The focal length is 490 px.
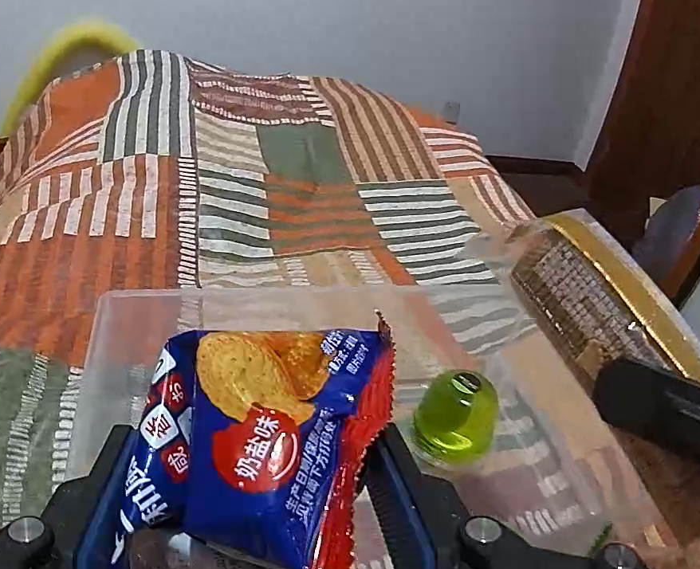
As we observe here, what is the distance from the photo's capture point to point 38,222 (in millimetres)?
381

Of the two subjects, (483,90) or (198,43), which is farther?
(483,90)

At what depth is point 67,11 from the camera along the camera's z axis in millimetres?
1026

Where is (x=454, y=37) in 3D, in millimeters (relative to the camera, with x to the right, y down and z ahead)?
(405, -873, 1567)

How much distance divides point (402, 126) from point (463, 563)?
2.112ft

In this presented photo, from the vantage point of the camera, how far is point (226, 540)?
78mm

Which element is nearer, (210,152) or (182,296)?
(182,296)

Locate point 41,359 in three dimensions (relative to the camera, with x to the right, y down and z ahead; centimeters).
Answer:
(-17.9, 4.3, 24.4)

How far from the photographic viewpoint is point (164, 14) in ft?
3.81

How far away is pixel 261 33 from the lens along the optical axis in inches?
52.00

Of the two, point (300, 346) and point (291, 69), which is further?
point (291, 69)

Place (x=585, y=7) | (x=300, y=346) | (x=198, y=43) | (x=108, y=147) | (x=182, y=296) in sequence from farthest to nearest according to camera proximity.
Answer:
(x=585, y=7)
(x=198, y=43)
(x=108, y=147)
(x=182, y=296)
(x=300, y=346)

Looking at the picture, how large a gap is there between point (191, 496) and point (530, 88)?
2.12 metres

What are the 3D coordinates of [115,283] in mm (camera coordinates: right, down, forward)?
(-186, -2, 360)

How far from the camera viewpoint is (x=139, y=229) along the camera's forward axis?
407 millimetres

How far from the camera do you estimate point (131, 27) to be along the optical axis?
45.13 inches

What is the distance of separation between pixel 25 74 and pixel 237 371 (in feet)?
4.78

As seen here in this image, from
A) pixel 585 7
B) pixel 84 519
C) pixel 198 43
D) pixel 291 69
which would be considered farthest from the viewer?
pixel 585 7

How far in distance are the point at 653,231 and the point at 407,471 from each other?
1.86 metres

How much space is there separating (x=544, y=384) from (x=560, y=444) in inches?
2.21

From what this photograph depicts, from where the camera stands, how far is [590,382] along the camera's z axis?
12.2 cm

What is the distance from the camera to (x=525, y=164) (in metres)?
2.12

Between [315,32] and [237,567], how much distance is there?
1546 millimetres
